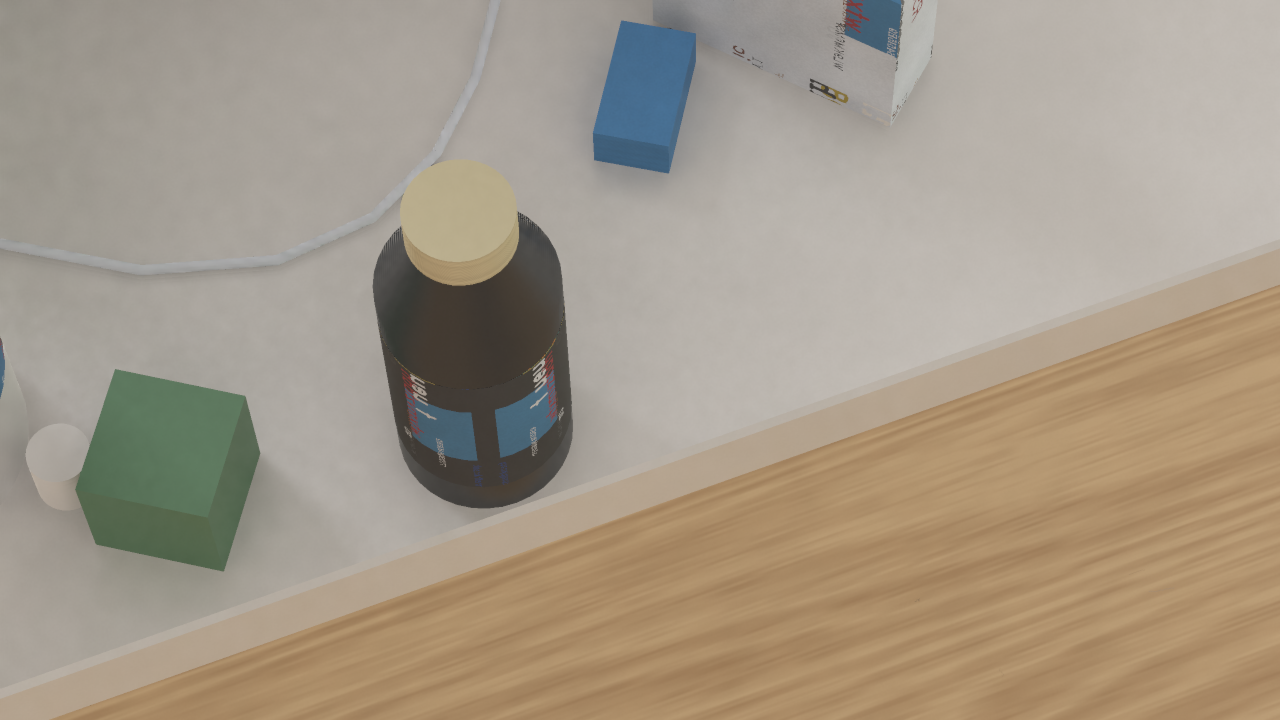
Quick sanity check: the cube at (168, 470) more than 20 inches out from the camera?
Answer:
Yes
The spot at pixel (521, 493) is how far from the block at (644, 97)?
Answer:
5.1 inches
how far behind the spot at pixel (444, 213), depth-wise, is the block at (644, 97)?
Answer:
5.8 inches
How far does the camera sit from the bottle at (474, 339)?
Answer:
36.9 inches
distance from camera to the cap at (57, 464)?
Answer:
39.8 inches
